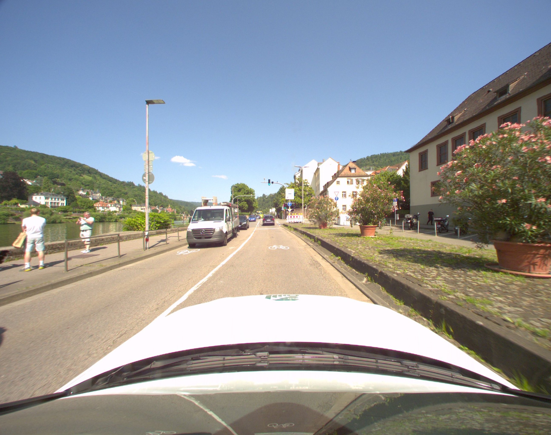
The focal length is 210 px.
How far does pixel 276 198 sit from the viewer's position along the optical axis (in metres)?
69.7

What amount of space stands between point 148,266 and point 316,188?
6392 cm

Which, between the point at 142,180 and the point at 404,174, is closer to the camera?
the point at 142,180

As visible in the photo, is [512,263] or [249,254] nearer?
[512,263]

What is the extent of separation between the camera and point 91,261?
7.14 metres

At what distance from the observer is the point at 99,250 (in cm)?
917

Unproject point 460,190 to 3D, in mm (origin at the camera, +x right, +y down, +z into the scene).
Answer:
(3582, -503, 4082)

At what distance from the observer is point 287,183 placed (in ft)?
175

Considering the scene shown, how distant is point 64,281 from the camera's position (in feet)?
16.7

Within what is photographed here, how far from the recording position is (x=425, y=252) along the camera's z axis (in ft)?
18.9

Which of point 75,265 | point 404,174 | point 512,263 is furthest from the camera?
point 404,174

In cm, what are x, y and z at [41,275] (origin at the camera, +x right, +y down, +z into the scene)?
(-629, 155, 546)

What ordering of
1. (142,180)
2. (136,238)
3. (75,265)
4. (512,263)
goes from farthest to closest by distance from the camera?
1. (136,238)
2. (142,180)
3. (75,265)
4. (512,263)

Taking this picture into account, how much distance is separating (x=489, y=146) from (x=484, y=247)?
212 cm

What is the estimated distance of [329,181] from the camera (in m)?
50.8

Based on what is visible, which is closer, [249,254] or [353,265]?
[353,265]

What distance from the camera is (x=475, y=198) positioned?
417 centimetres

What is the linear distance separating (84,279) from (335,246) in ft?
24.5

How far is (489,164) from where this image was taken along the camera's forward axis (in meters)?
4.28

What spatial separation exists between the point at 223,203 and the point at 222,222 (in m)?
2.29

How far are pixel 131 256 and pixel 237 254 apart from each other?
4.16 m

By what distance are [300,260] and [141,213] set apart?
19004mm

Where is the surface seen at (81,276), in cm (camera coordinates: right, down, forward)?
(-534, 161, 557)
